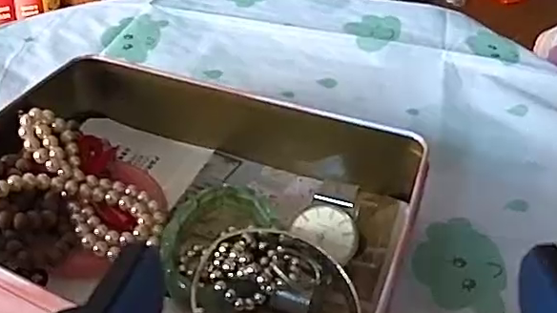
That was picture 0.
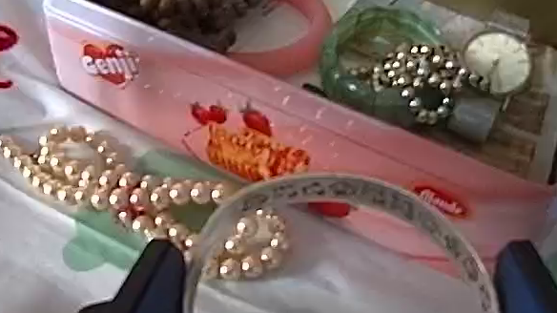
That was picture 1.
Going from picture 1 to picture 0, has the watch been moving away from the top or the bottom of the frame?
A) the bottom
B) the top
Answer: B
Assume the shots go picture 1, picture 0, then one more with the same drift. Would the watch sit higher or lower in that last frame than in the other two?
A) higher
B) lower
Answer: B
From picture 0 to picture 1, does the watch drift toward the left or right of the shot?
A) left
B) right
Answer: B
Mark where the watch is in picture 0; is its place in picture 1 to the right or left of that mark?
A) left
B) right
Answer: B
